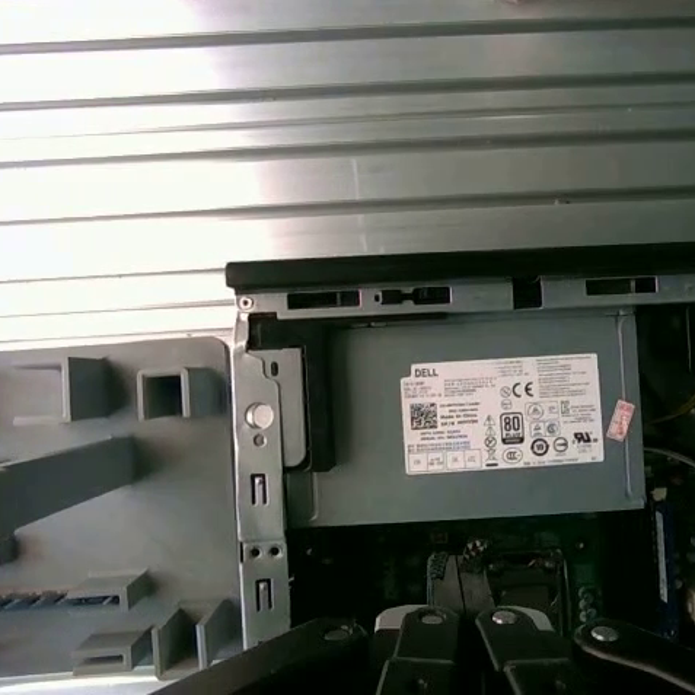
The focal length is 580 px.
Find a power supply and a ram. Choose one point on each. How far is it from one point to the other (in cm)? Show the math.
Power supply: pixel (466, 418), depth ≈ 22.4 cm
Ram: pixel (15, 599), depth ≈ 35.8 cm
Gap across the image ≈ 30.2 cm
Depth gap = 35.8 - 22.4 = 13.4 cm
Straight-line distance = √(gap across the image² + depth gap²) = √(30.2² + 13.4²) = 33.0 cm
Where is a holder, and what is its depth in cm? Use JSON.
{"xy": [89, 478], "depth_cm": 31.9}
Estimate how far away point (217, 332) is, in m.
0.379
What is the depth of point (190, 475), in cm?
37.1
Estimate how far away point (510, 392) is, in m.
0.225
